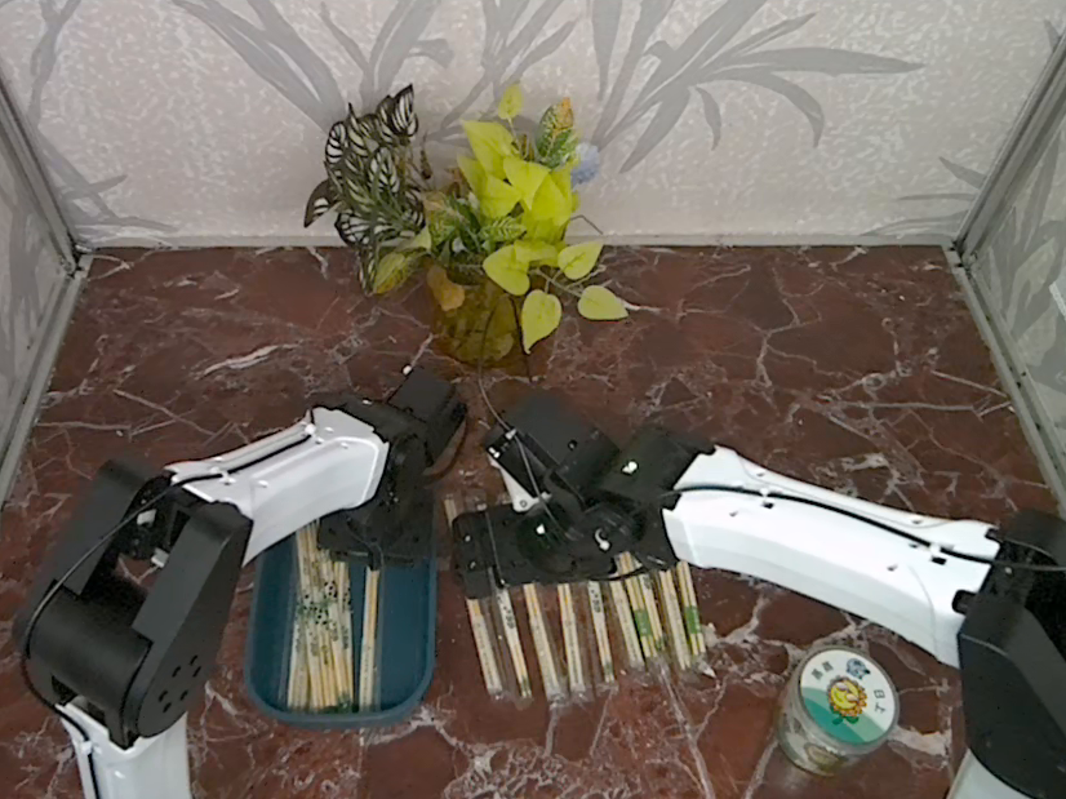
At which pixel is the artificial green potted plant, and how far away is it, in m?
(489, 239), 0.929 m
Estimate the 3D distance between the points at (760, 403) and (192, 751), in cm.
68.6
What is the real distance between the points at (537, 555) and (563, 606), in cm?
20.9
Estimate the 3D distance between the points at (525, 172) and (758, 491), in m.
0.447
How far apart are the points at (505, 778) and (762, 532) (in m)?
0.412
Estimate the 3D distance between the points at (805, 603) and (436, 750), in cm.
38.3
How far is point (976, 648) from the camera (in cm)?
44.8
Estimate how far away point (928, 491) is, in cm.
100.4
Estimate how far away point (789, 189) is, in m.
1.215
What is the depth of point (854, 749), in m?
0.774
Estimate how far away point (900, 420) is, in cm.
106.4
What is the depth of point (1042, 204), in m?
1.138
